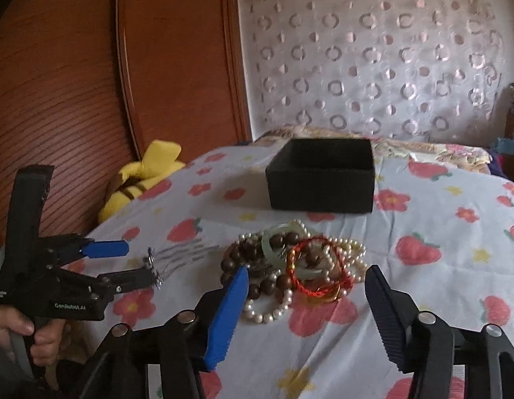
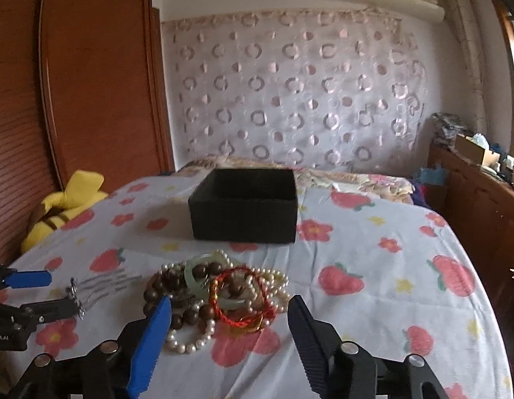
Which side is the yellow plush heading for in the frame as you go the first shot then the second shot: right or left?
Left
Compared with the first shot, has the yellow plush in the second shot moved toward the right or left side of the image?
Left
